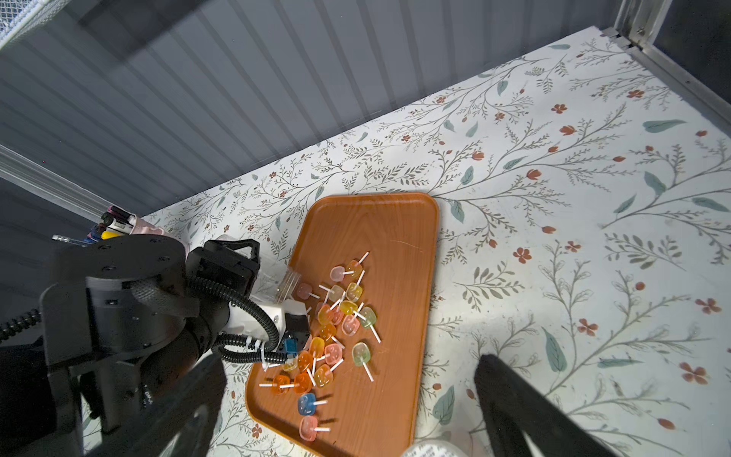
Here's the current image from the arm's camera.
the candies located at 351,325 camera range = 32.1 cm
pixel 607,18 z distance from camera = 39.2 cm
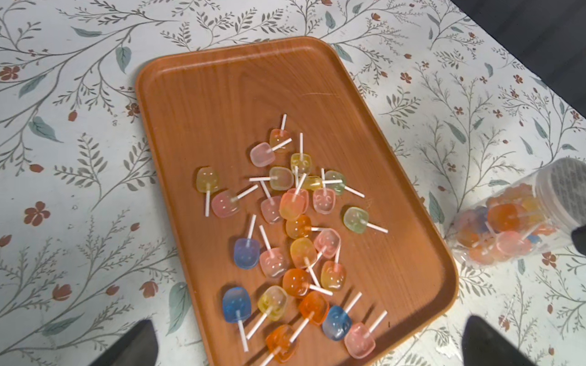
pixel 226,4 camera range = 37.0 cm
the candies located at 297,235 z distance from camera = 27.4 cm
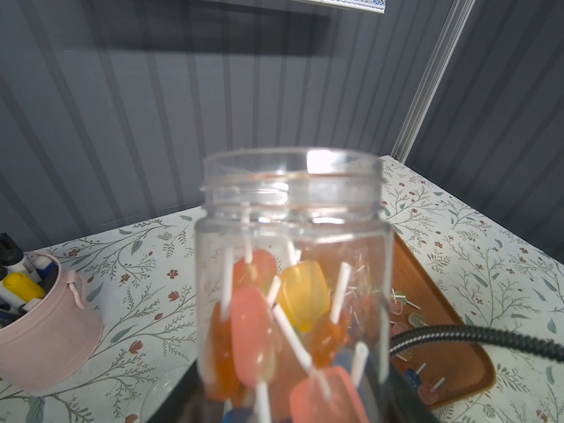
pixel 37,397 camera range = 27.5 cm
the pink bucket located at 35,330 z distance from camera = 23.8 cm
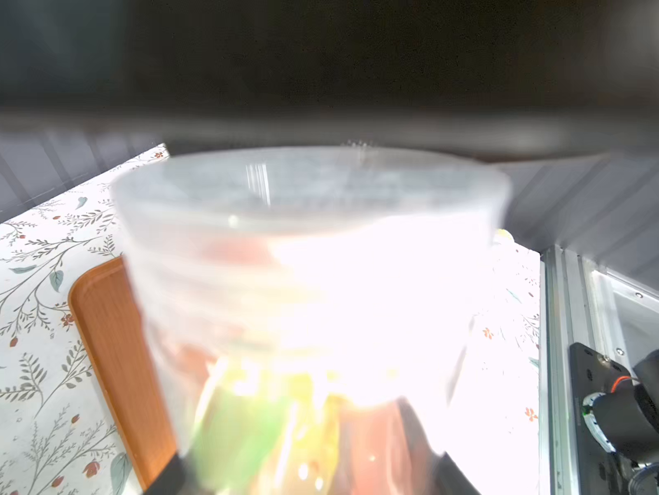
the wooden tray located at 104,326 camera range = 29.6 cm
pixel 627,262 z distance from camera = 54.2 cm
